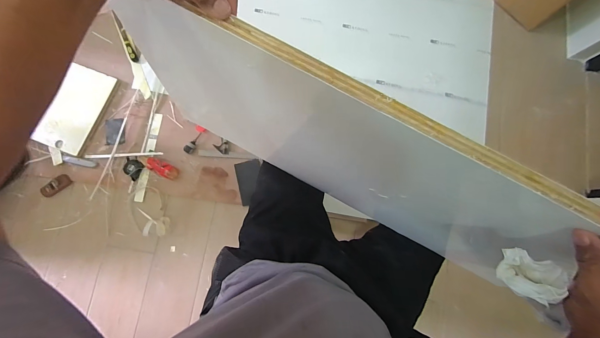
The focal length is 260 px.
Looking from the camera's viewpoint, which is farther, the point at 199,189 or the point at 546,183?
the point at 199,189

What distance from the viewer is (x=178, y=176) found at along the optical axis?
1.136 m

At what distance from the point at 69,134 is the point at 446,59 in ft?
5.819

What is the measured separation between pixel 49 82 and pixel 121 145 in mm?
1053

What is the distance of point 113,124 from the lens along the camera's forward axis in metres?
1.129

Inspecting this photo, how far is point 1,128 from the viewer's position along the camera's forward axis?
214mm

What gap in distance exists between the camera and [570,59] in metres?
1.304

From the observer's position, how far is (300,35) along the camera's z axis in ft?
4.387

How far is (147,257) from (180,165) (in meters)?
0.404

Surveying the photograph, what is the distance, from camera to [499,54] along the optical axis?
4.536 feet

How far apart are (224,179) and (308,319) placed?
89.2cm

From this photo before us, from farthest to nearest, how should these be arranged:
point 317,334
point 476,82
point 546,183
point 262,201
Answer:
point 476,82
point 262,201
point 317,334
point 546,183

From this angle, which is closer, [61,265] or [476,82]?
[61,265]

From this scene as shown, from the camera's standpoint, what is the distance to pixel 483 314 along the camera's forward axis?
108.1 cm

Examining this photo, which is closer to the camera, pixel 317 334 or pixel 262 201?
pixel 317 334

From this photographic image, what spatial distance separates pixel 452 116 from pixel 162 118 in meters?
1.331

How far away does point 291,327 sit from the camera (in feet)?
0.965

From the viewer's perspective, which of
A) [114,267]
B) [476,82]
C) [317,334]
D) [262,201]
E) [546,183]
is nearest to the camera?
[546,183]

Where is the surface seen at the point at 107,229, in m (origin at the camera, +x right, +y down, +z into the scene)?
(-0.800, 0.253, 1.100)

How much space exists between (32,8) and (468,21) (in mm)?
1646

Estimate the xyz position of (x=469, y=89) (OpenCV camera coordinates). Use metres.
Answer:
(0.830, -0.391, 1.296)

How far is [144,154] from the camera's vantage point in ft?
3.688

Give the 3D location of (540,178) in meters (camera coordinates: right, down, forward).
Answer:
(0.236, 0.010, 0.260)
